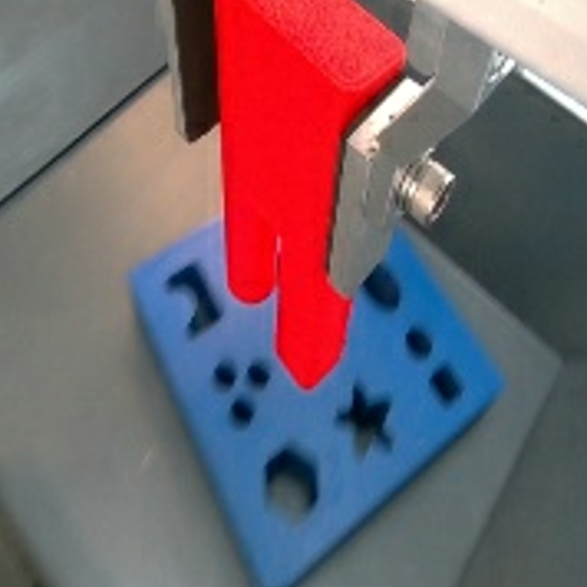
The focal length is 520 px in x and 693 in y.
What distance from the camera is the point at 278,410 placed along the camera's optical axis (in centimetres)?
39.8

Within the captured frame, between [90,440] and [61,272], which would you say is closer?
[90,440]

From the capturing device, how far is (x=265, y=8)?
0.117 m

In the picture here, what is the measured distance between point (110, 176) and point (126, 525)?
278 mm

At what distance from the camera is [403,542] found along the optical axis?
1.373 ft

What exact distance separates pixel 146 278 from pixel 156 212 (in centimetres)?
10.7

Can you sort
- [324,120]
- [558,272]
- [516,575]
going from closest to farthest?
[324,120]
[516,575]
[558,272]

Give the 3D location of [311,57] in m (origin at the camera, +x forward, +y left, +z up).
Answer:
(0.111, -0.004, 0.038)

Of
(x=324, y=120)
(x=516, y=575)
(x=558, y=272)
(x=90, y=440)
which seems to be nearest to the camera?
(x=324, y=120)

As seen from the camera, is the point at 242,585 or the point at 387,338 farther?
the point at 387,338

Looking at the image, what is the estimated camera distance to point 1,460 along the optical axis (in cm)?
40.8

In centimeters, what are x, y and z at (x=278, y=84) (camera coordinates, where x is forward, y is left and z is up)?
(12.2, 0.4, 3.7)

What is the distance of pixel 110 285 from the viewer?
0.484m

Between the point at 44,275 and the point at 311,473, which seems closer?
the point at 311,473

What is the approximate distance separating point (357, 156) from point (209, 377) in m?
0.314

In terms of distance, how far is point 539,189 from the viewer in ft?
1.489

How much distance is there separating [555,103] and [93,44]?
1.515 feet

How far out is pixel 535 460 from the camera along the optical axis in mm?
442

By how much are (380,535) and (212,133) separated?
1.177 ft

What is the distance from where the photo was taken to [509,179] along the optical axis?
0.465 metres

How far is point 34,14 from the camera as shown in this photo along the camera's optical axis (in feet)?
1.698

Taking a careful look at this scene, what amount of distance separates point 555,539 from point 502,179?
0.224 metres

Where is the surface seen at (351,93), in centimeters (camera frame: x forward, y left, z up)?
(10.8, -1.2, 3.1)
